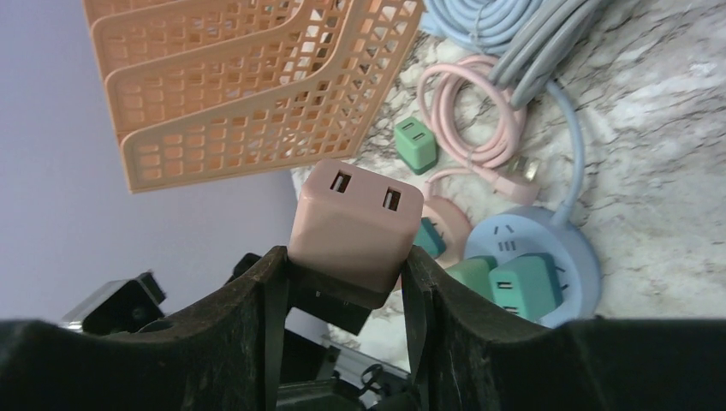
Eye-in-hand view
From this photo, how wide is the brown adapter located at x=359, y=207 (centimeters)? 4 cm
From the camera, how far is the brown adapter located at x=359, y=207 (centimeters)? 12 cm
